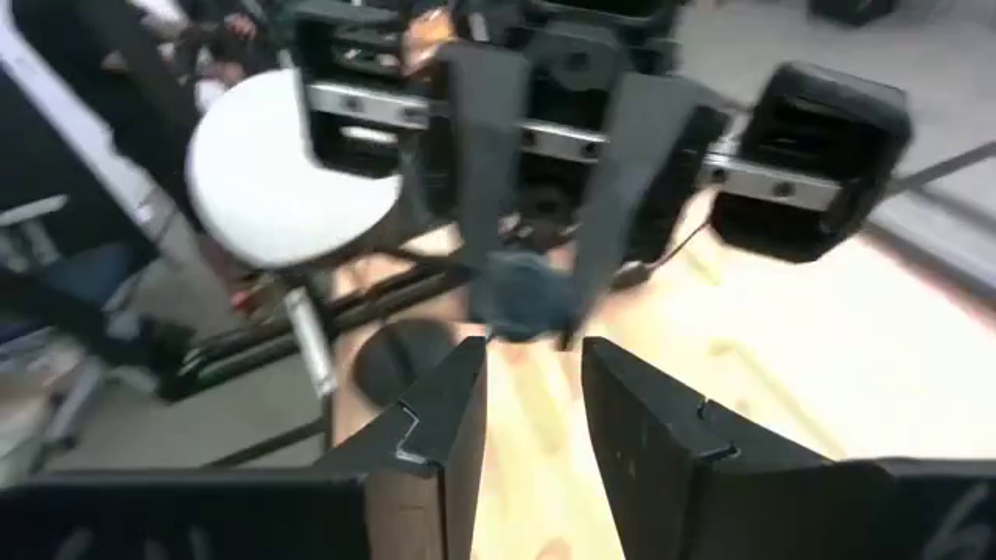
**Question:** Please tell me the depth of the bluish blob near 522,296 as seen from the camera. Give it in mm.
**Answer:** 104 mm.

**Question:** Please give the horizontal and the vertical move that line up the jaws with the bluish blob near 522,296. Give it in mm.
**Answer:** 5 mm to the left / 16 mm up.

